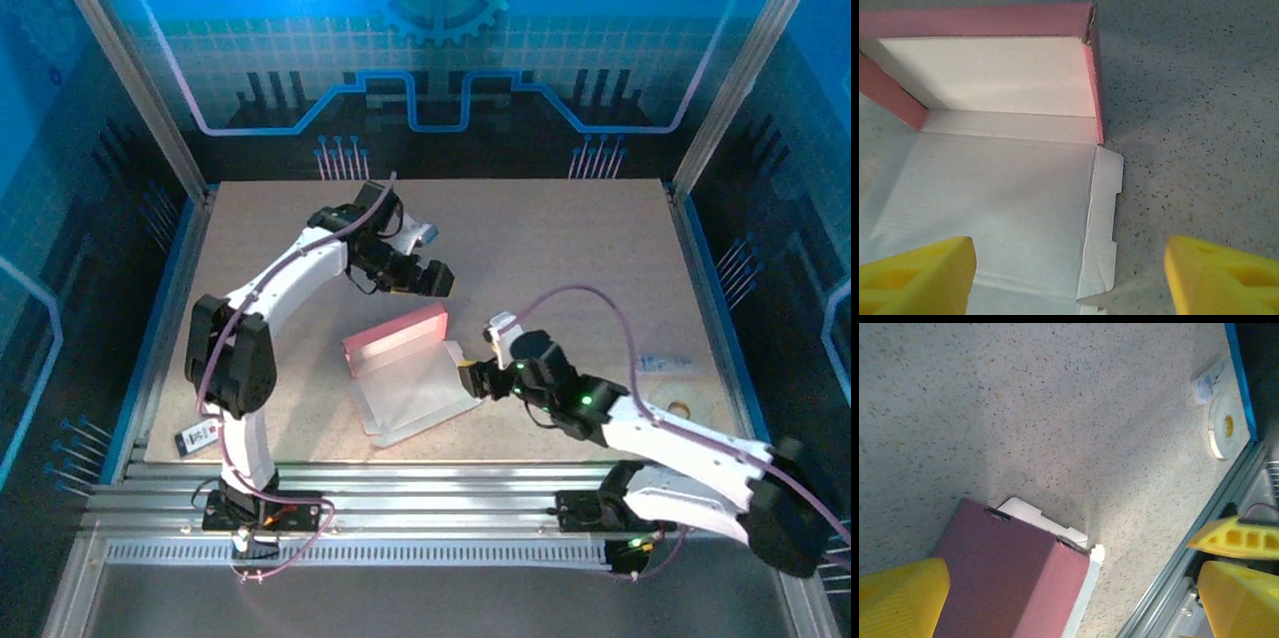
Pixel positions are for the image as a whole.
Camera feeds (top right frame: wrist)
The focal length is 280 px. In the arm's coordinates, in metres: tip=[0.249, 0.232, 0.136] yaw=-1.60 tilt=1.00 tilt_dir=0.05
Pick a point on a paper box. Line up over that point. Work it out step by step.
Paper box: pixel (997, 187)
Going straight down, the gripper lands at: (1091, 284)
Gap right in the picture ≈ -0.081 m
Gap up in the picture ≈ 0.082 m
Picture right, in the arm's axes = (cos(yaw), sin(yaw)) = (cos(-1.60), sin(-1.60)) = (-0.029, -1.000)
Picture up, in the arm's axes = (-sin(yaw), cos(yaw)) = (1.000, -0.029)
Move = gap right * picture right + gap up * picture up = -0.081 * (-0.029, -1.000) + 0.082 * (1.000, -0.029) = (0.084, 0.079) m
Target = tip + move = (0.249, 0.232) + (0.084, 0.079) = (0.333, 0.311) m
Distance to move = sqrt(0.084^2 + 0.079^2) = 0.115 m
Lined up to begin with (within 0.02 m)? 0.115 >= 0.02, so no
